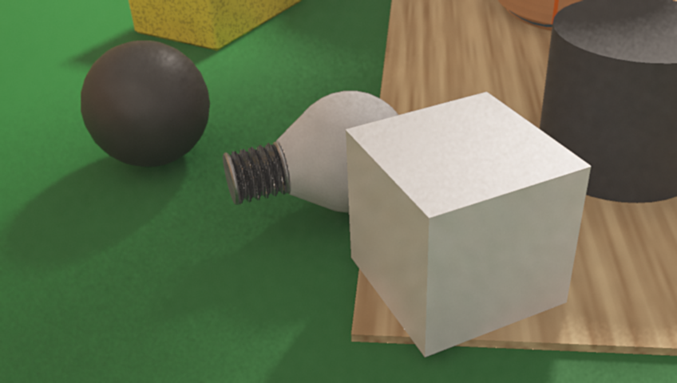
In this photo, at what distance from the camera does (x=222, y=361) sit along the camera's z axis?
0.631 feet

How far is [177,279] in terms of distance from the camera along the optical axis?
22.0cm

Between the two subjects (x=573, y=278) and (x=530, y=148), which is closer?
(x=530, y=148)

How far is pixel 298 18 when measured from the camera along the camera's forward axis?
1.269 feet

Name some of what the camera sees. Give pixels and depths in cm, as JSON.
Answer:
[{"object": "ball", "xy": [144, 104], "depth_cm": 24.4}, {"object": "bulb", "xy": [306, 154], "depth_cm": 21.8}]

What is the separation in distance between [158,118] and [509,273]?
128 mm

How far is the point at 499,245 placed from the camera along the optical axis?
0.177 meters

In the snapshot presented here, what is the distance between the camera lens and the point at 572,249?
190mm

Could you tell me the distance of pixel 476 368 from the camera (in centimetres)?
18.7

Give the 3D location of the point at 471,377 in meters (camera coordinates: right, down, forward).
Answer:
(0.033, 0.047, 0.184)

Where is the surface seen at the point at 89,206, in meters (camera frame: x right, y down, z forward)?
(-0.086, 0.005, 0.254)

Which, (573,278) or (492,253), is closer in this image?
(492,253)

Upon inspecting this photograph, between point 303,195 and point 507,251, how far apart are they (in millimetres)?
71

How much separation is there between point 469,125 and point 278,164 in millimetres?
60

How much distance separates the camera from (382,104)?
0.739ft

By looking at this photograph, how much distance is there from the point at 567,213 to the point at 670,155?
0.219 feet

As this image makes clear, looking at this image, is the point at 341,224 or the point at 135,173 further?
the point at 135,173

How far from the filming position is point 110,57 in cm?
24.9
